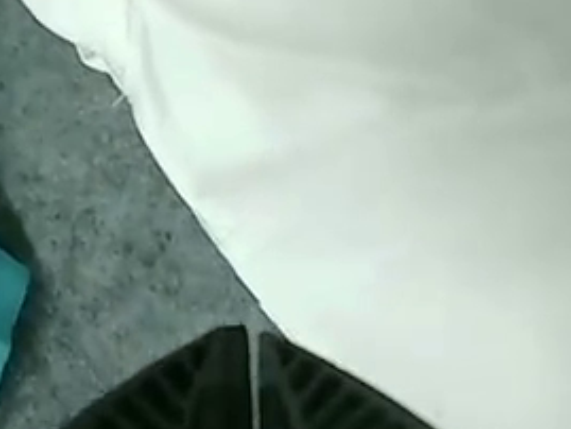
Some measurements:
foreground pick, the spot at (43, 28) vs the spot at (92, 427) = spot at (92, 427)
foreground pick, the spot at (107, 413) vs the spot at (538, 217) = spot at (107, 413)
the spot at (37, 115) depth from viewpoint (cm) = 24.4
